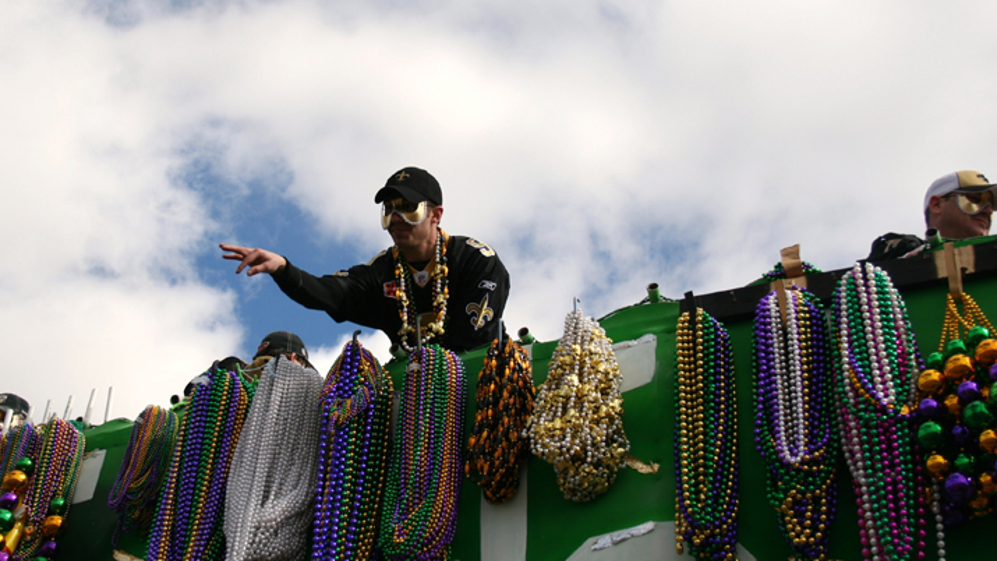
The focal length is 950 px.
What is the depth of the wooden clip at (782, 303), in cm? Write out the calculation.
Edges: (783, 278), (782, 322)
Physical span ≈ 15.5 cm
Span in pixels = √((783 − 782)² + (322 − 278)²) = 44 px
Depth = focal length × physical span / span in pixels = 950 × 15.5 / 44 = 334.7 cm
